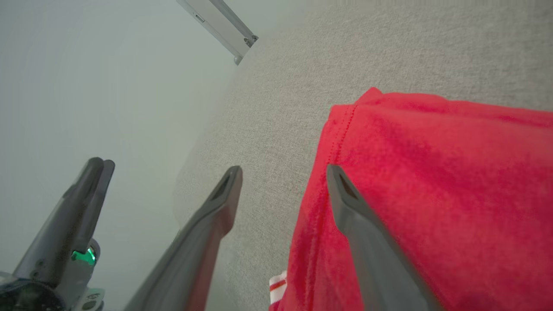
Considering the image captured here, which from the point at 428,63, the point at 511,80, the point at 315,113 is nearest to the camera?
the point at 511,80

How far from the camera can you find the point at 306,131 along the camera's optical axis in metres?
0.22

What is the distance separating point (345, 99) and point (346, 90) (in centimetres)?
1.1

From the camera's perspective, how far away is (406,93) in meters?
0.16

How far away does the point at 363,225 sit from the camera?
0.244 feet

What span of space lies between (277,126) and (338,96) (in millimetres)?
83

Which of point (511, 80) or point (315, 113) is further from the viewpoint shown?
point (315, 113)

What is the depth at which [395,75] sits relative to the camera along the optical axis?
177mm

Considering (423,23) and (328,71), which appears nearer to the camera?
(423,23)

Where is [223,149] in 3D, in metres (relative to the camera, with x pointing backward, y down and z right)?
(-0.344, -0.009, -0.084)

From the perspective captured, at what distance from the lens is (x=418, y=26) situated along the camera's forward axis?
0.18m

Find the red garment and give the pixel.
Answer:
[432,172]

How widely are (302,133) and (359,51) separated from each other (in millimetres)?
107

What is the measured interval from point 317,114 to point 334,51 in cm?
9.6

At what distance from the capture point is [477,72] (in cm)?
13.3

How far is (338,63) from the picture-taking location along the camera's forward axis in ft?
0.79

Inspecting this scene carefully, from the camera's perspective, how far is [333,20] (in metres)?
0.30

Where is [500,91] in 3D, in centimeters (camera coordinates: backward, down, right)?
(-11.9, -3.8, 13.2)
